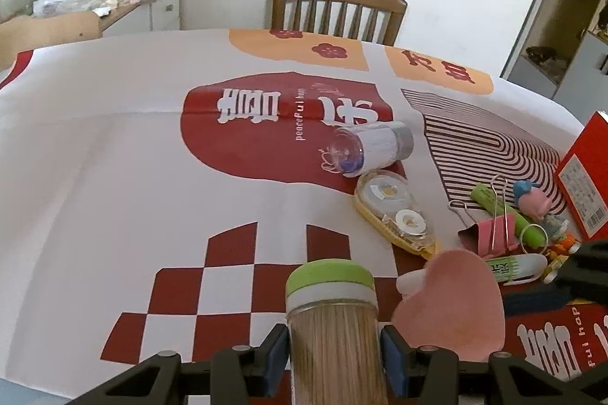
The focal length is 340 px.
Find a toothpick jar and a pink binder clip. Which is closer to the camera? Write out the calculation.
Toothpick jar: pixel (333, 324), depth ≈ 13.6 cm
Pink binder clip: pixel (491, 232), depth ≈ 24.5 cm
Compare the depths: 13.6 < 24.5
Closer: toothpick jar
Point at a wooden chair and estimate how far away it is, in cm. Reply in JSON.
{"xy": [338, 9], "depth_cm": 95.4}
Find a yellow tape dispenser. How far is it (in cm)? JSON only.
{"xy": [394, 212], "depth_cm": 24.8}
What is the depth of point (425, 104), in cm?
38.7
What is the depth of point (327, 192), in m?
0.258
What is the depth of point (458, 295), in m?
0.182
